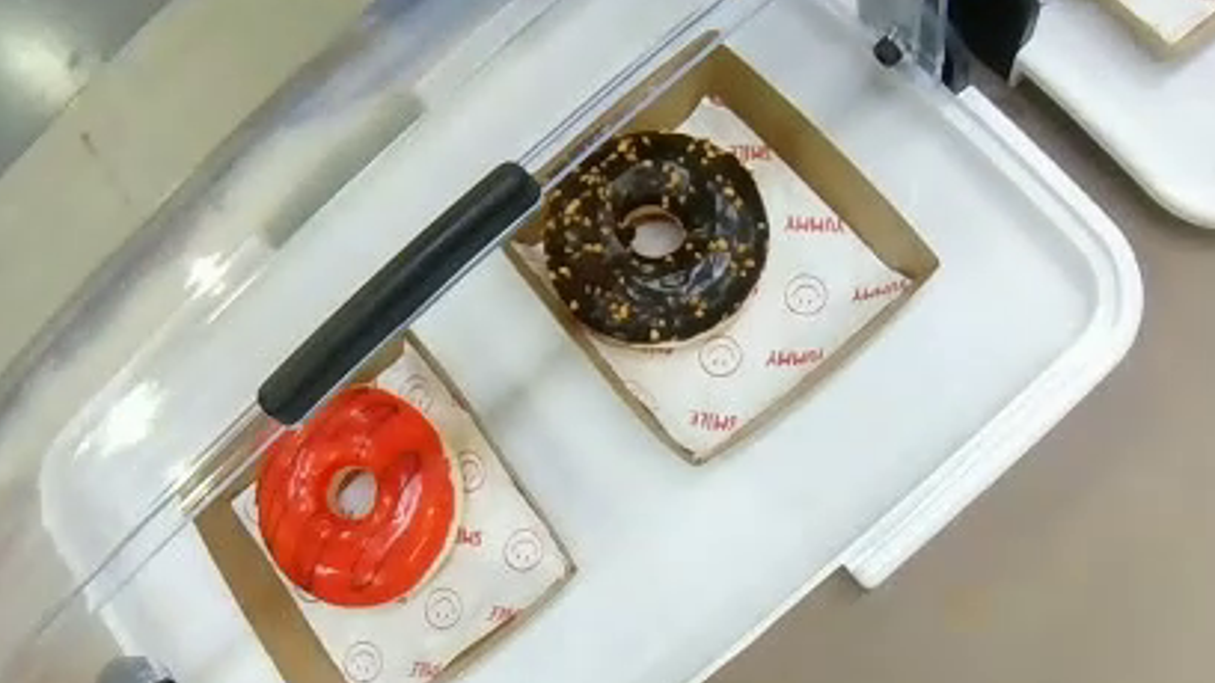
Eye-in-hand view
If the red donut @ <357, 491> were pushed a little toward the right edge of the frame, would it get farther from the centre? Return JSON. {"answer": "no"}
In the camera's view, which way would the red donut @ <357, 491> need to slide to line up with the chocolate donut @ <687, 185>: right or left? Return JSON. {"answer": "right"}
